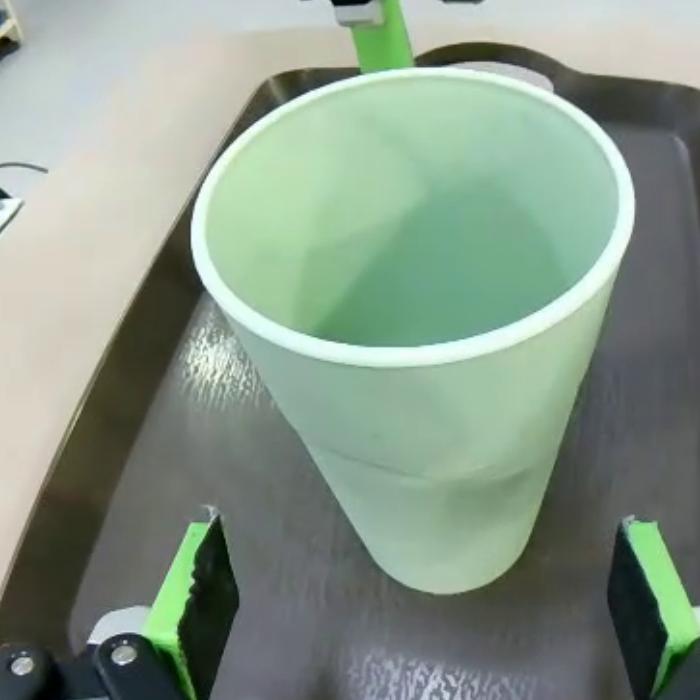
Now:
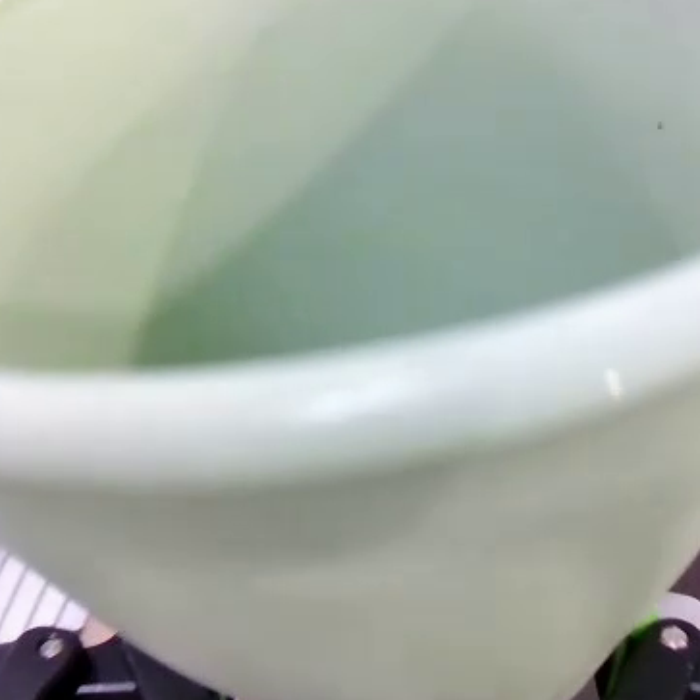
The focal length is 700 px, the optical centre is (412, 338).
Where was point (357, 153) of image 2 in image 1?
out of view
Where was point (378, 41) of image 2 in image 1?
out of view
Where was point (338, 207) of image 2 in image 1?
out of view
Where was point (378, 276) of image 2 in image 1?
out of view
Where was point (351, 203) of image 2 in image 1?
out of view
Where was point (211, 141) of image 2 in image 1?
out of view
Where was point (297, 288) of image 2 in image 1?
out of view
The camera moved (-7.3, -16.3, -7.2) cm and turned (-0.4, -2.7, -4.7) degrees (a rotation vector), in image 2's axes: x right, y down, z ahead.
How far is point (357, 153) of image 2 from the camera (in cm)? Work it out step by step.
Match in image 1: out of view, so can't triangulate
Depth by eye: about 12.2 cm
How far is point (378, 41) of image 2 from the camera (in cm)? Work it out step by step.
Match in image 1: out of view, so can't triangulate
Depth by eye: about 11.2 cm
